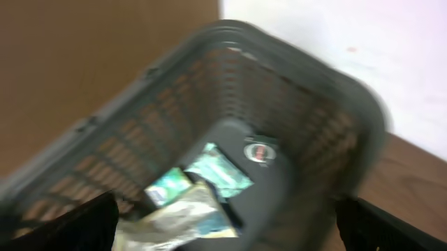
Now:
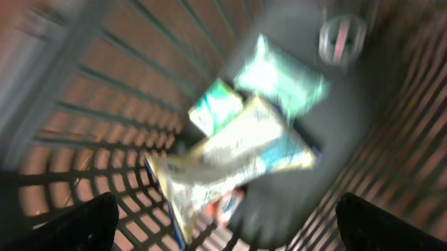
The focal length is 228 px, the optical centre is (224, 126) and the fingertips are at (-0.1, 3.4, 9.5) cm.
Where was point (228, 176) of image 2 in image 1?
[171, 238]
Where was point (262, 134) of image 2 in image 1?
[201, 210]
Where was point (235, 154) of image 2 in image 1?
[178, 223]
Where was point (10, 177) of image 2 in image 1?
[12, 221]
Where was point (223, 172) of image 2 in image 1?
[168, 235]
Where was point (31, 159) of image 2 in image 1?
[33, 208]
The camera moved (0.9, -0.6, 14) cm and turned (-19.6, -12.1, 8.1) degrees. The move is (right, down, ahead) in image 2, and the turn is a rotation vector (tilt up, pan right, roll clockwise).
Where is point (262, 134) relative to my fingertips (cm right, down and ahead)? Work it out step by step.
Same point in image 1: (201, 210)
Lens distortion: small
Corrected for the turn = (201, 210) rotated by (19.6, 12.1, -8.1) degrees = (256, 128)
Parallax in x = 256 − 262 = -6 px, too small to triangulate
Depth by eye ≈ 30.9 cm
Right of the camera = (x − centre x) × depth ÷ focal length = (262 − 224) × 30.9 ÷ 228 = 5.2 cm
Down from the camera = (y − centre y) × depth ÷ focal length = (134 − 126) × 30.9 ÷ 228 = 1.1 cm
From the fingertips = (right, down, depth) − fingertips = (5.2, 1.1, 30.9) − (-0.1, 3.4, 9.5) = (5.3, -2.3, 21.4) cm
Between the fingers? no
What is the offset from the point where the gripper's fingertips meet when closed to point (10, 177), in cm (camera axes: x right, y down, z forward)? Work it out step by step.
Same point in image 1: (12, 221)
Lens distortion: small
Corrected for the turn = (12, 221) rotated by (19.6, 12.1, -8.1) degrees = (107, 151)
Parallax in x = 107 − 10 = 97 px
Pixels from centre = 107 − 224 = -117 px
Depth = (focal length × move right − pixels from centre × move ahead) ÷ parallax = (228 × 0.9 − (-117) × 14) ÷ 97 = (205.2 − (-1638)) ÷ 97 = 1843.2 ÷ 97 = 19.0 cm
Right of the camera ≈ -18.2 cm
Down from the camera ≈ 4.3 cm
From the fingertips = (right, down, depth) − fingertips = (-18.2, 4.3, 19.0) − (-0.1, 3.4, 9.5) = (-18.1, 0.9, 9.5) cm
Between the fingers? no
